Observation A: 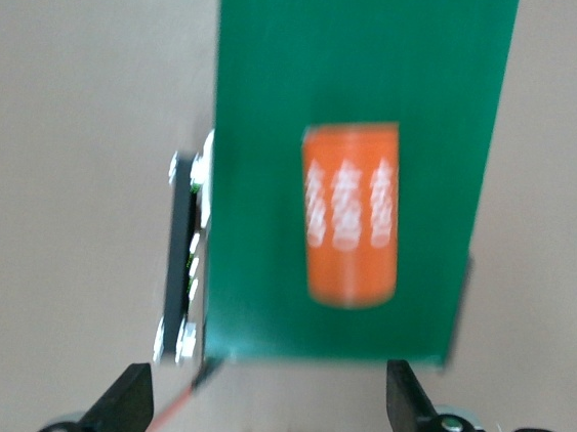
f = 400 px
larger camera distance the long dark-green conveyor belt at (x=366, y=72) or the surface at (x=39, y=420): The surface at (x=39, y=420)
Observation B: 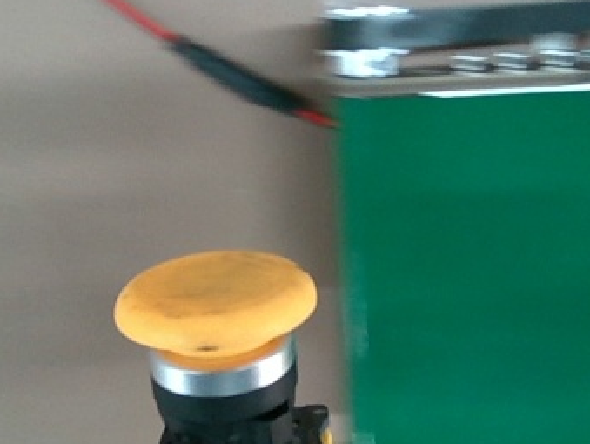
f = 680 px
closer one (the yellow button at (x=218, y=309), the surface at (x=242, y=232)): The yellow button at (x=218, y=309)
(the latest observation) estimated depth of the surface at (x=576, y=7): 0.23m
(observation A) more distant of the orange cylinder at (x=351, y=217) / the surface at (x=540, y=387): The surface at (x=540, y=387)
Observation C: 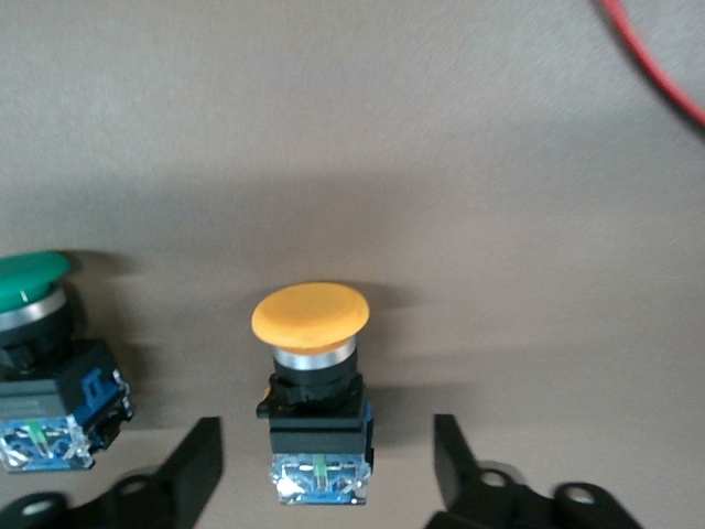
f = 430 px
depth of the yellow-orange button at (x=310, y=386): 0.14m
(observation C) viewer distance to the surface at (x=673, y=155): 0.14m
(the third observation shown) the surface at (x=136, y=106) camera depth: 0.14m
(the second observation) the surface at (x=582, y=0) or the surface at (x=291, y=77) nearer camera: The surface at (x=582, y=0)
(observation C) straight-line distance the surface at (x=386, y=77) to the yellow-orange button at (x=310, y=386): 0.10m
